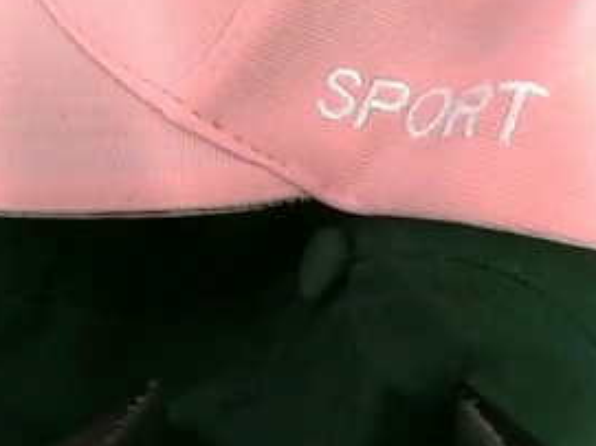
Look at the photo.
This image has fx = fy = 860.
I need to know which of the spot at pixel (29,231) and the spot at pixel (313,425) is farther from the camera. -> the spot at pixel (29,231)
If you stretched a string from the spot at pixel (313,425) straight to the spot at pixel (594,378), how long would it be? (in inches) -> about 2.0 inches
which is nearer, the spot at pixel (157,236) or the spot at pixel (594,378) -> the spot at pixel (594,378)
